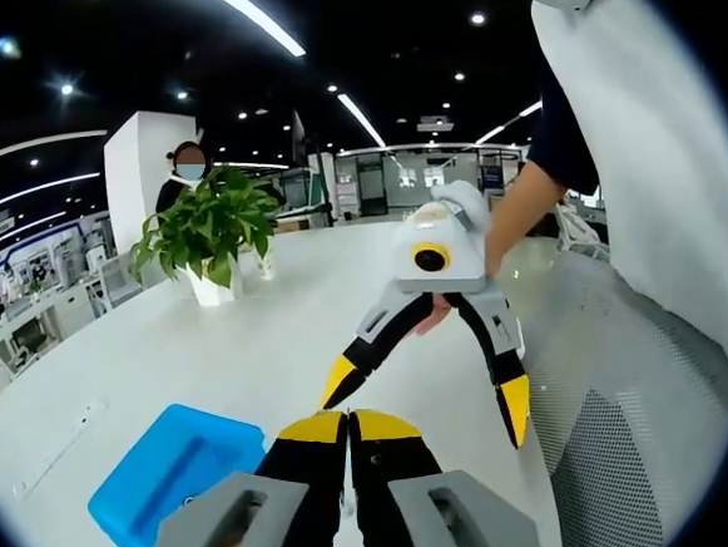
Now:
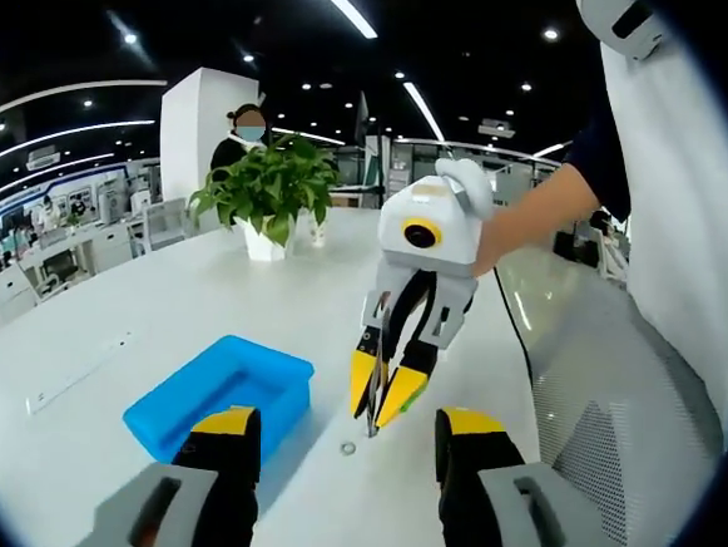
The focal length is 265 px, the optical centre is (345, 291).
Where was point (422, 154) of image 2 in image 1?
[366, 164]
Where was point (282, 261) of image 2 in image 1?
[231, 303]
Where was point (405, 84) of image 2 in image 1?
[339, 96]
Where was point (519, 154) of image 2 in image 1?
[462, 145]
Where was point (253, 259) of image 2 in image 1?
[203, 305]
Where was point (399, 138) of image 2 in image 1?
[341, 152]
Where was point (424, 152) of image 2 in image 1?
[367, 161]
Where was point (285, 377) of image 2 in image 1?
[237, 442]
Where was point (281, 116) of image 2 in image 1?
[222, 149]
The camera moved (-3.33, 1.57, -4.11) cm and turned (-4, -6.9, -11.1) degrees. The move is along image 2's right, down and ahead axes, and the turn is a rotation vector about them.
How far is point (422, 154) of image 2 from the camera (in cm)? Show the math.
Same point in image 1: (366, 164)
Lens distortion: too large to triangulate
Estimated depth ≈ 510.3 cm
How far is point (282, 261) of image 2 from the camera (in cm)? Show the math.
Same point in image 1: (231, 303)
Lens distortion: too large to triangulate
Estimated depth ≈ 70.0 cm
